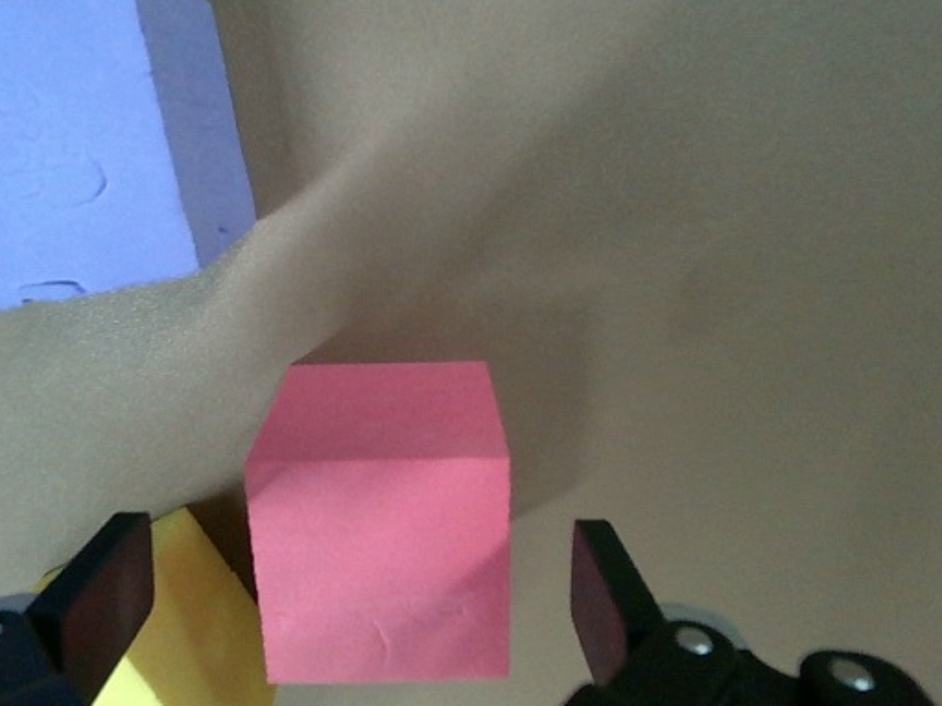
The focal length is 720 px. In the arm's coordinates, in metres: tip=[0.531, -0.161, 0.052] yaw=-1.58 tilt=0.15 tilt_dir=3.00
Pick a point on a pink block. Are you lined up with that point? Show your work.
Pink block: pixel (378, 461)
Spot straight below the gripper: (363, 553)
Offset right in the image ~ 0.004 m
Offset up in the image ~ 0.023 m
Image right, in the arm's axes = (cos(yaw), sin(yaw)) = (cos(-1.58), sin(-1.58)) = (-0.009, -1.000)
Image up, in the arm's axes = (-sin(yaw), cos(yaw)) = (1.000, -0.009)
Move = offset right * image right + offset up * image up = 0.004 * (-0.009, -1.000) + 0.023 * (1.000, -0.009) = (0.023, -0.004) m
New position = tip + move = (0.531, -0.161) + (0.023, -0.004) = (0.554, -0.165) m
Distance to move = sqrt(0.023**2 + (-0.004)**2) = 0.023 m
Lined up (within 0.02 m)? 0.023 >= 0.02, so no
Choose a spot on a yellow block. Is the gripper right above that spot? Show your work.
Yellow block: pixel (194, 666)
Spot straight below the gripper: (363, 553)
Offset right in the image ~ -0.051 m
Offset up in the image ~ -0.048 m
Image right, in the arm's axes = (cos(yaw), sin(yaw)) = (cos(-1.58), sin(-1.58)) = (-0.009, -1.000)
Image up, in the arm's axes = (-sin(yaw), cos(yaw)) = (1.000, -0.009)
Move = offset right * image right + offset up * image up = -0.051 * (-0.009, -1.000) + (-0.048) * (1.000, -0.009) = (-0.048, 0.051) m
New position = tip + move = (0.531, -0.161) + (-0.048, 0.051) = (0.483, -0.110) m
Distance to move = sqrt((-0.048)**2 + 0.051**2) = 0.070 m
Lined up (within 0.02 m)? 0.070 >= 0.02, so no
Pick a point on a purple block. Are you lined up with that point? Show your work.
Purple block: pixel (52, 122)
Spot straight below the gripper: (363, 553)
Offset right in the image ~ -0.058 m
Offset up in the image ~ 0.098 m
Image right, in the arm's axes = (cos(yaw), sin(yaw)) = (cos(-1.58), sin(-1.58)) = (-0.009, -1.000)
Image up, in the arm's axes = (-sin(yaw), cos(yaw)) = (1.000, -0.009)
Move = offset right * image right + offset up * image up = -0.058 * (-0.009, -1.000) + 0.098 * (1.000, -0.009) = (0.099, 0.057) m
New position = tip + move = (0.531, -0.161) + (0.099, 0.057) = (0.630, -0.104) m
Distance to move = sqrt(0.099**2 + 0.057**2) = 0.114 m
Lined up (within 0.02 m)? 0.114 >= 0.02, so no
